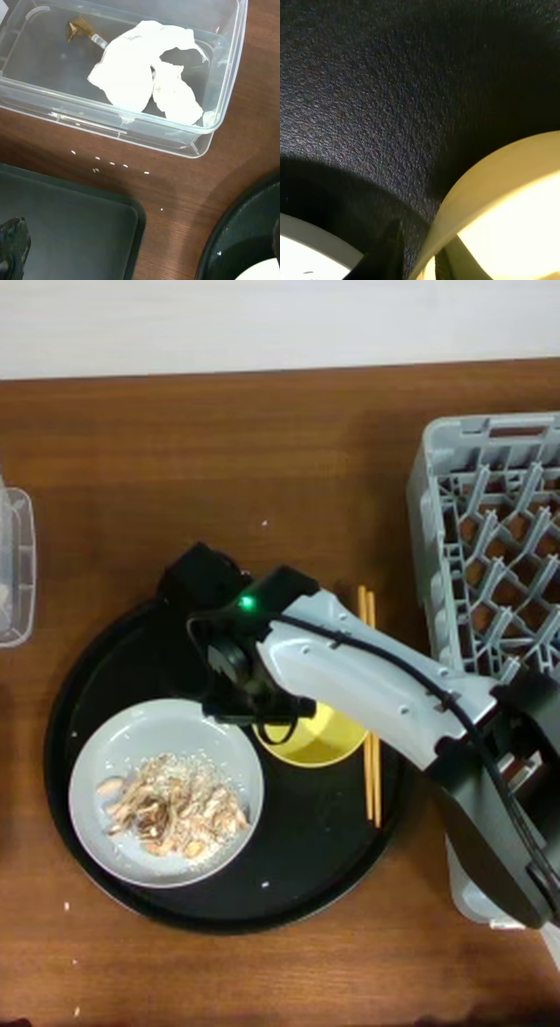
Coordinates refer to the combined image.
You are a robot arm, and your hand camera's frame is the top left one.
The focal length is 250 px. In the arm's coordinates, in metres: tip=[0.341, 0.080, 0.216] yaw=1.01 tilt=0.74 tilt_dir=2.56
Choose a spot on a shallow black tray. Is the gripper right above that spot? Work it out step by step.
Shallow black tray: at (71, 225)
Going straight down, the gripper lands at: (148, 218)
Error right in the image ~ -0.094 m
Error up in the image ~ -0.010 m
Image right, in the arm's axes = (cos(yaw), sin(yaw)) = (cos(1.01), sin(1.01)) = (0.532, 0.847)
Image up, in the arm's axes = (-sin(yaw), cos(yaw)) = (-0.847, 0.532)
Move = error right * image right + error up * image up = -0.094 * (0.532, 0.847) + (-0.010) * (-0.847, 0.532) = (-0.042, -0.085) m
Goal = tip + move = (0.341, 0.080) + (-0.042, -0.085) = (0.299, -0.005) m
Length of the move = sqrt((-0.042)**2 + (-0.085)**2) = 0.095 m
Lined up (within 0.02 m)? 0.095 >= 0.02, so no
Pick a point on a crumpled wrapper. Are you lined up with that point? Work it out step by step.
Crumpled wrapper: at (145, 70)
Going straight down, the gripper lands at: (148, 218)
Error right in the image ~ -0.007 m
Error up in the image ~ 0.181 m
Image right, in the arm's axes = (cos(yaw), sin(yaw)) = (cos(1.01), sin(1.01)) = (0.532, 0.847)
Image up, in the arm's axes = (-sin(yaw), cos(yaw)) = (-0.847, 0.532)
Move = error right * image right + error up * image up = -0.007 * (0.532, 0.847) + 0.181 * (-0.847, 0.532) = (-0.157, 0.090) m
Goal = tip + move = (0.341, 0.080) + (-0.157, 0.090) = (0.184, 0.170) m
Length of the move = sqrt((-0.157)**2 + 0.090**2) = 0.181 m
Lined up (within 0.02 m)? 0.181 >= 0.02, so no
